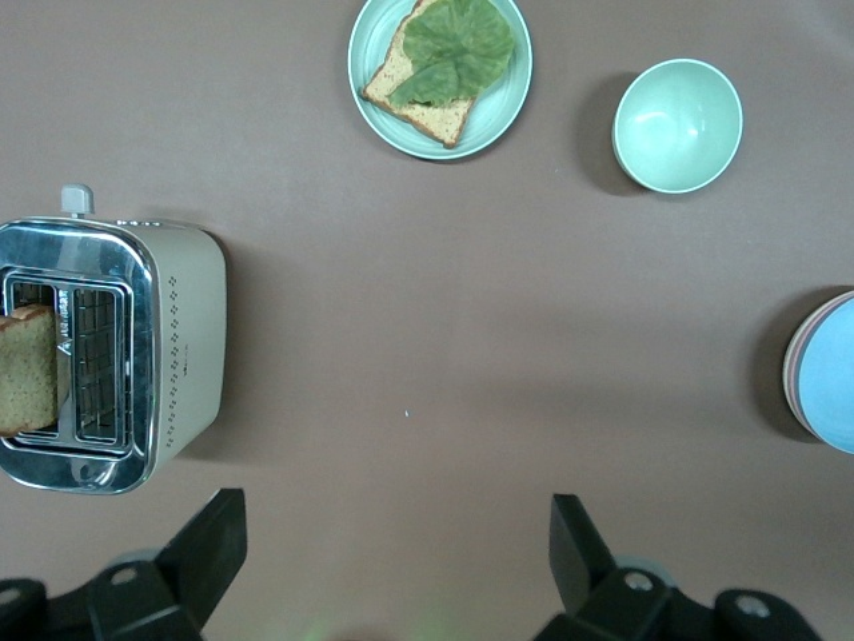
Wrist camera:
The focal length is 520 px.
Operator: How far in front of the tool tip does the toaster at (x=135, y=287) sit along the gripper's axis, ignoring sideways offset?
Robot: Still 28.2cm.
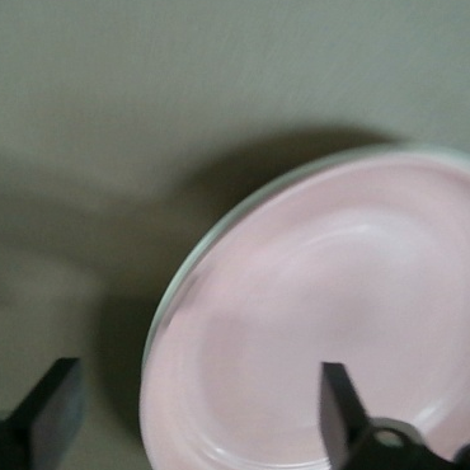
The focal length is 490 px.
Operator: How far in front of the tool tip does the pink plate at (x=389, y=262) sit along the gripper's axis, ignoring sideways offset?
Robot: Still 5.1cm.
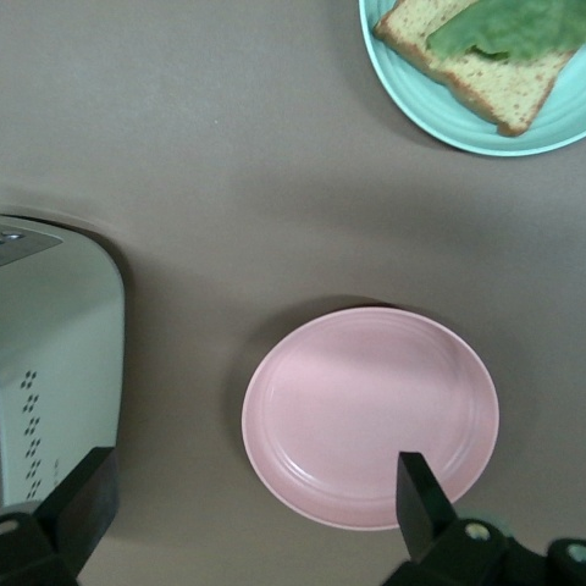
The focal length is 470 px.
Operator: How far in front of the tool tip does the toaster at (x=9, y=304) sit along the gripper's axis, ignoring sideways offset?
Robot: Still 7.0cm.
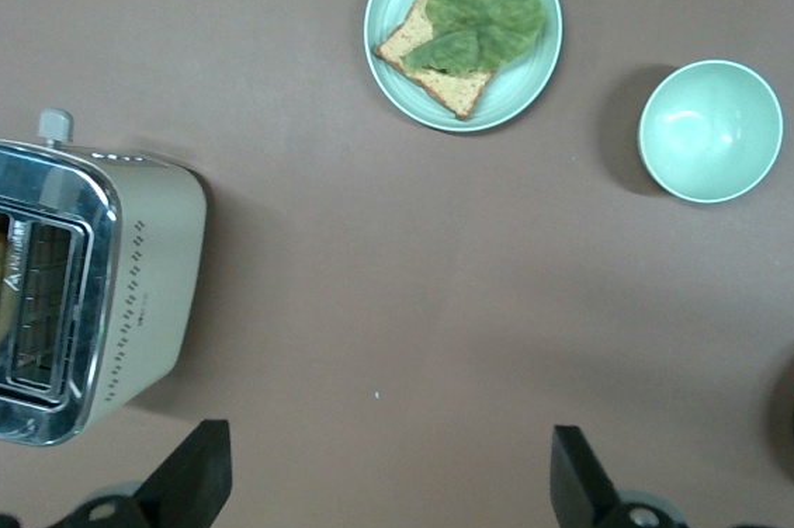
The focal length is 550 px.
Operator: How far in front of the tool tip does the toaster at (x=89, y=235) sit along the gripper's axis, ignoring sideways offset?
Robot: Still 26.9cm.
